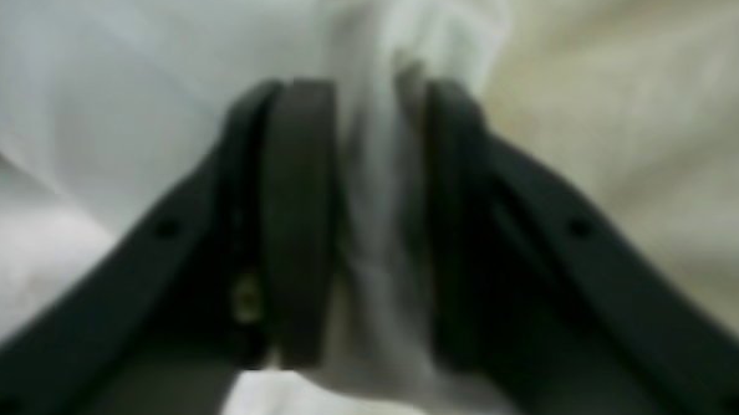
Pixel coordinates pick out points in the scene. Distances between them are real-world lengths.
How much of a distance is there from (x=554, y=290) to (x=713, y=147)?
0.080m

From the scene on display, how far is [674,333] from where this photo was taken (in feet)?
0.216

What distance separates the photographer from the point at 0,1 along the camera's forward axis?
145mm

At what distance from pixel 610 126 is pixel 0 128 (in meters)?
0.132

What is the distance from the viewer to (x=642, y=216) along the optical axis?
5.45 inches

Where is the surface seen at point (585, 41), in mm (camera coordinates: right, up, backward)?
(43, 33, -134)

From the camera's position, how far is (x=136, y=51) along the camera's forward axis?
144 mm

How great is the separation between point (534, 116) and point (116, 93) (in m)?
0.089

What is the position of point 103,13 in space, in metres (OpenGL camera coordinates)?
(-0.056, 0.042, -0.143)

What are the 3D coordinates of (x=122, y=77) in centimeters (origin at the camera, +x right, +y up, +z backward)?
(-5.3, 2.8, -14.6)

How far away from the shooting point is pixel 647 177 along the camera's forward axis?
13.8cm

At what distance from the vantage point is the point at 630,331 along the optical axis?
66mm

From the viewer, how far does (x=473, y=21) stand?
0.131 meters

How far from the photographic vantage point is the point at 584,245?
0.078 meters

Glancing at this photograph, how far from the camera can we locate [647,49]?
0.132 m
